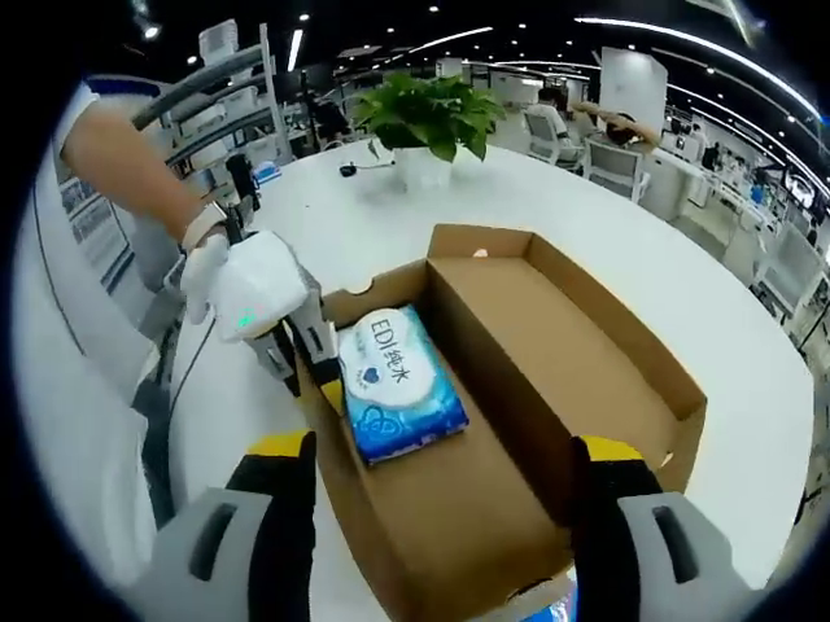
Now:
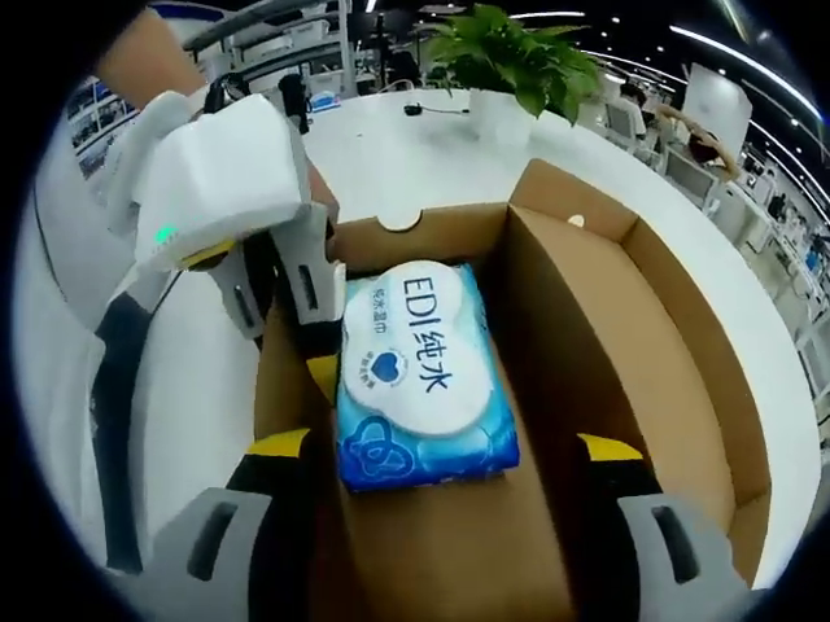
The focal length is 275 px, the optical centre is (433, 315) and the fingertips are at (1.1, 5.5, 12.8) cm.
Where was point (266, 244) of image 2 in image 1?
[286, 318]
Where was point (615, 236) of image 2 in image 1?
[516, 253]
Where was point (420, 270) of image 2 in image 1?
[379, 315]
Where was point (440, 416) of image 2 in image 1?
[407, 395]
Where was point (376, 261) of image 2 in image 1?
[352, 315]
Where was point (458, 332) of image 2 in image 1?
[409, 347]
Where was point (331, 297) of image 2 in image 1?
[330, 343]
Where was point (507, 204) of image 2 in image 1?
[426, 259]
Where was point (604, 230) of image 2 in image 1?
[506, 251]
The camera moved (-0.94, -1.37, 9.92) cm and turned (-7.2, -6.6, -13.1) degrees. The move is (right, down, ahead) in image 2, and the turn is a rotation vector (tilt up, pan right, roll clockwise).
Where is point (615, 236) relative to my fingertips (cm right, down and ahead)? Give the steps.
In image 1: (516, 253)
Lens distortion: too large to triangulate
Depth ≈ 22.1 cm
Right of the camera ≈ 18.1 cm
Down from the camera ≈ -7.9 cm
Offset = (right, down, depth) - fingertips = (18.1, -7.9, 22.1) - (1.1, 5.5, 12.8) = (17.0, -13.4, 9.3) cm
Between the fingers? no
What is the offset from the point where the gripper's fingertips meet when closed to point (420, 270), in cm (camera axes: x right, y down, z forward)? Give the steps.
In image 1: (379, 315)
Lens distortion: small
Without the rotation = (379, 315) rotated by (7.2, 6.6, 13.1) degrees = (416, 272)
Disparity in x = 416 - 420 = -4 px, too small to triangulate
Depth ≈ 17.5 cm
Right of the camera = (x - centre x) · depth / focal length = (420 - 433) · 17.5 / 275 = -0.8 cm
Down from the camera = (y - centre y) · depth / focal length = (270 - 315) · 17.5 / 275 = -2.9 cm
Offset = (right, down, depth) - fingertips = (-0.8, -2.9, 17.5) - (1.1, 5.5, 12.8) = (-1.9, -8.4, 4.7) cm
Between the fingers? no
